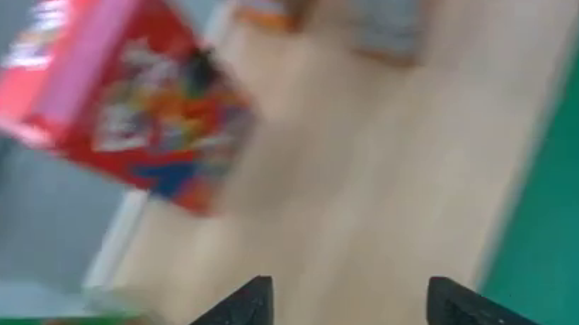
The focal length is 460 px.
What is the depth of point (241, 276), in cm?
25.7
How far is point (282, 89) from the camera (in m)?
0.274
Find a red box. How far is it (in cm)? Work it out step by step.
Pixel: (112, 93)
Edge pixels: (89, 167), (172, 6)
Size in pixels = √((172 - 89)² + (167 - 6)²) = 181 px
Real size ≈ 6.9 cm
Depth = focal length × real size / size in pixels = 460 × 6.9 / 181 = 17.5 cm
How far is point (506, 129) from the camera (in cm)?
24.6
